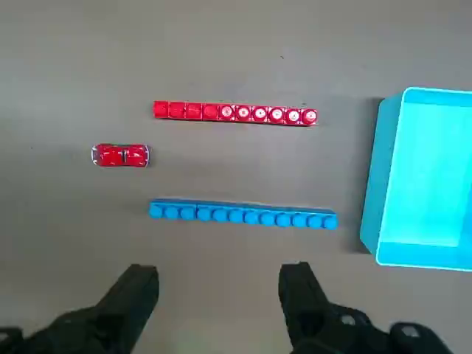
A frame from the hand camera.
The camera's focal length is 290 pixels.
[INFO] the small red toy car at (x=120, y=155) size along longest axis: 121 millimetres
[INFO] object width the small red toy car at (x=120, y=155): 42 millimetres
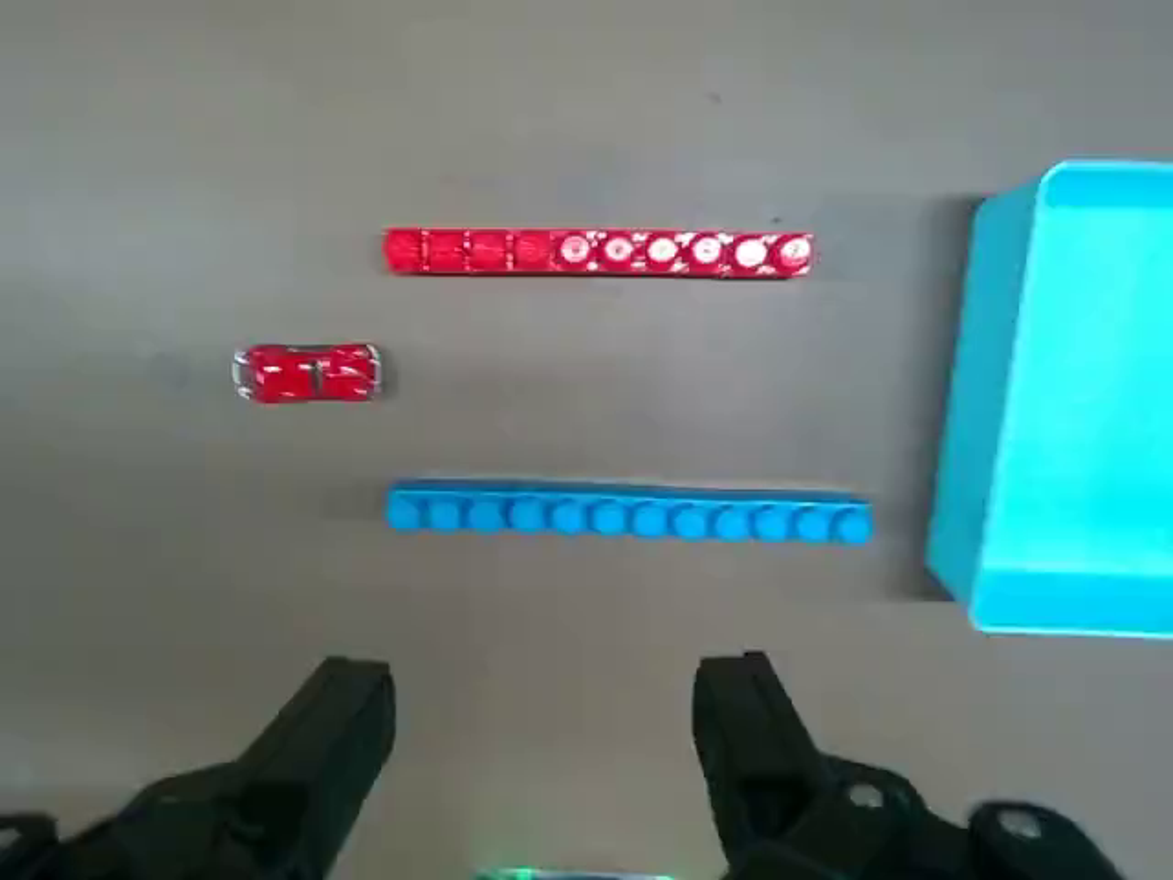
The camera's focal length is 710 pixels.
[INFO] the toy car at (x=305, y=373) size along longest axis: 122 millimetres
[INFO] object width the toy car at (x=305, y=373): 43 millimetres
